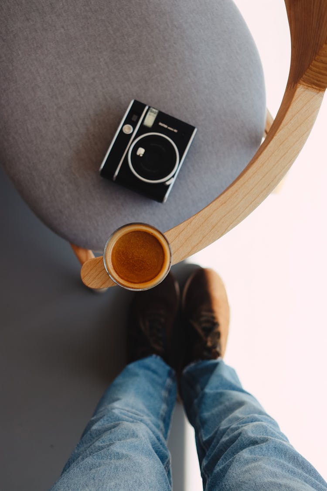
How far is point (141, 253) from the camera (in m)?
0.521
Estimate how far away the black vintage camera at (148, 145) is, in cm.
65.7
